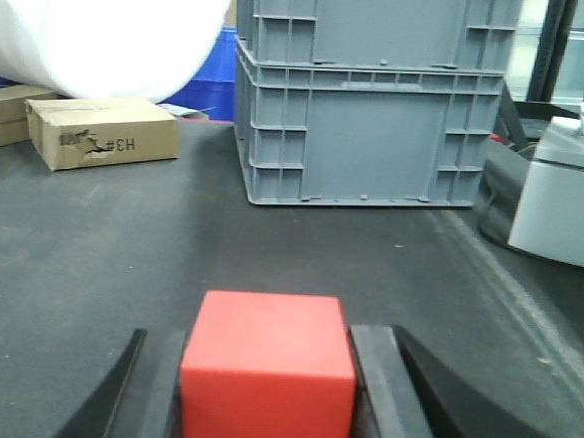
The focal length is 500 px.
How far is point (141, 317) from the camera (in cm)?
54.1
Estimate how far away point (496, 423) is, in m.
0.07
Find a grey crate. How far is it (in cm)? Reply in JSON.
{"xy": [370, 34], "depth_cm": 72.9}
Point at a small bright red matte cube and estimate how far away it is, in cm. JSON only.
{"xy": [269, 377], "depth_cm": 9.4}
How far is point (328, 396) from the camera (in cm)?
9.4
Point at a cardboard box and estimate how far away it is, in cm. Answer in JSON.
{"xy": [77, 133], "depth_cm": 93.5}
